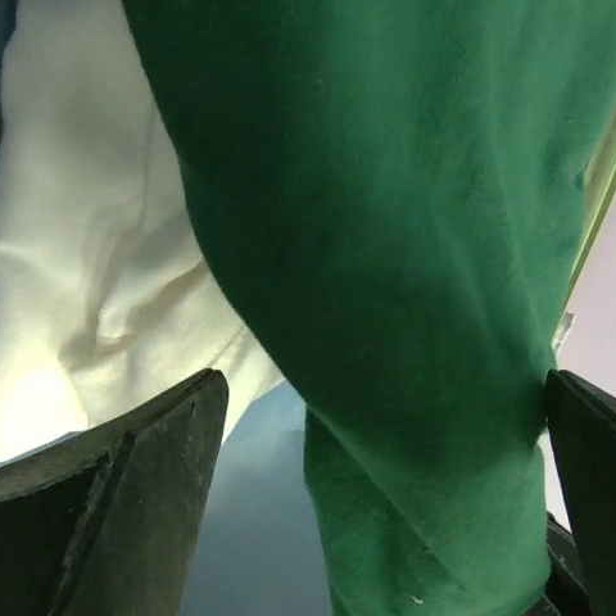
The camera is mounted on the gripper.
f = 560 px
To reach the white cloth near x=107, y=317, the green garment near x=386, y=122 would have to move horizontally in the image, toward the left.
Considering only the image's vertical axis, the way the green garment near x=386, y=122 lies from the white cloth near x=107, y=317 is up.
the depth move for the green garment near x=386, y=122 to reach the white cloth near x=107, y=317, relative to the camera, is farther
